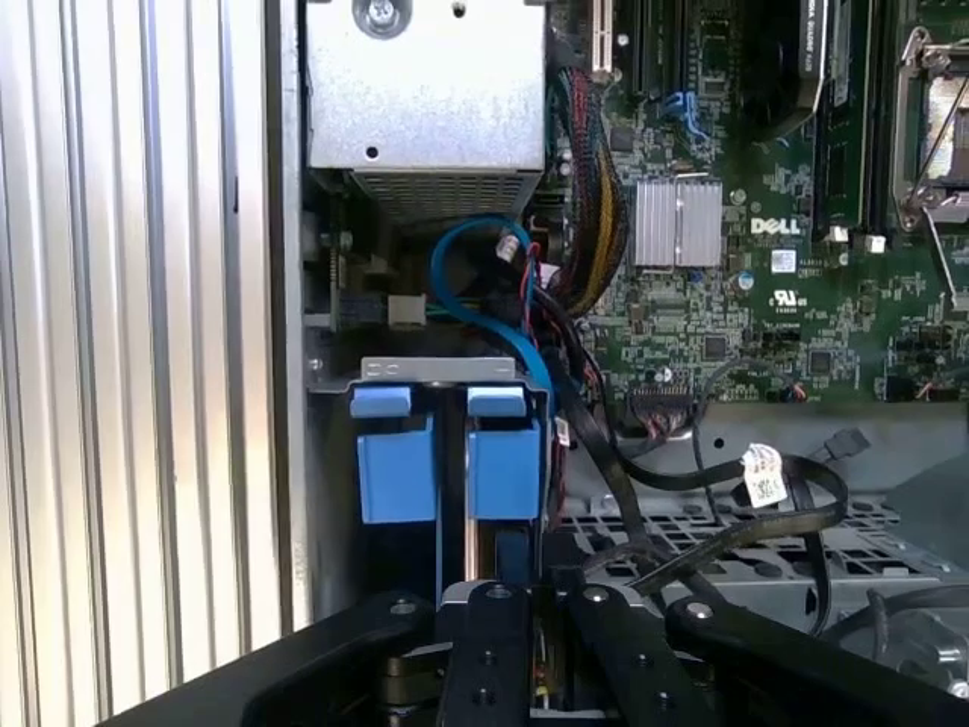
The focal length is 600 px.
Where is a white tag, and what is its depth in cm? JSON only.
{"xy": [762, 461], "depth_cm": 21.2}
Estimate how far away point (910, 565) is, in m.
0.257
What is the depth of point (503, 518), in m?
0.176
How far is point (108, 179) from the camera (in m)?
0.314
